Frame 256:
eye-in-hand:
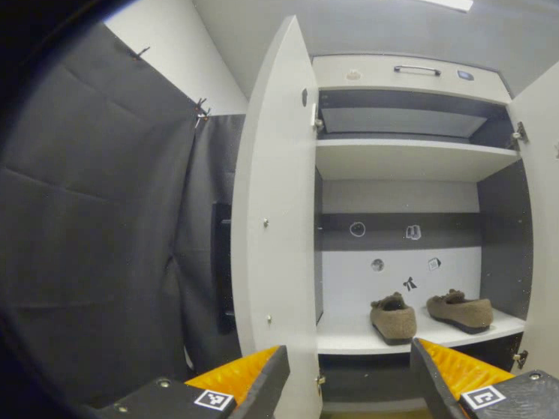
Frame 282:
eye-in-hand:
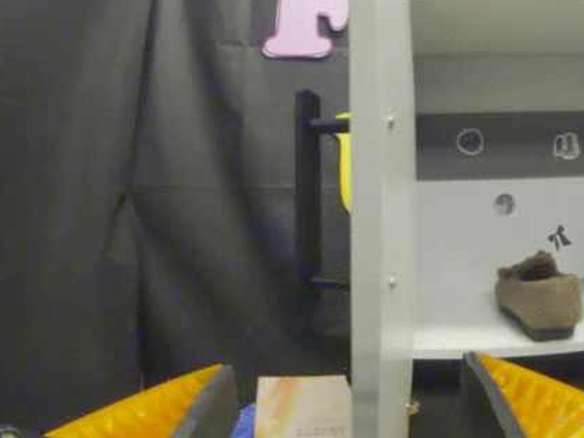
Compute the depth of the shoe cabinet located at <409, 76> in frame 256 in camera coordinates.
It's 16.8 in away.
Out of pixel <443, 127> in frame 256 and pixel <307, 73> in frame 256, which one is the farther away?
Pixel <443, 127> in frame 256, I'd say.
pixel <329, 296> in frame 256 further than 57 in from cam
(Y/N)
N
